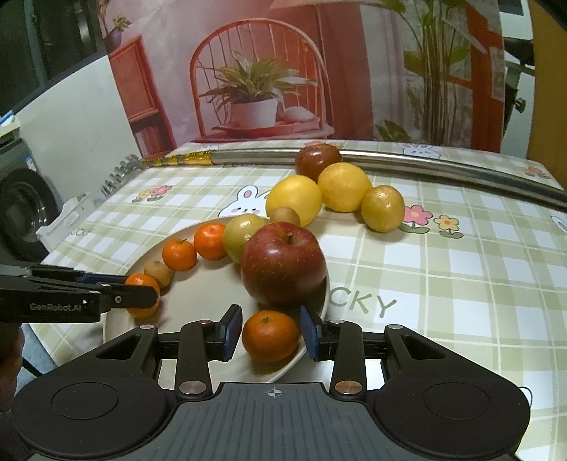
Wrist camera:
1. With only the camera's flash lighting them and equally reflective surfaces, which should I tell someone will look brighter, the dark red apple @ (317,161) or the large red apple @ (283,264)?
the large red apple
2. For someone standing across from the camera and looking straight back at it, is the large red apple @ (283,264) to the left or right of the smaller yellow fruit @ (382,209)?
right
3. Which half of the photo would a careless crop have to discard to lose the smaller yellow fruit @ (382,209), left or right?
right
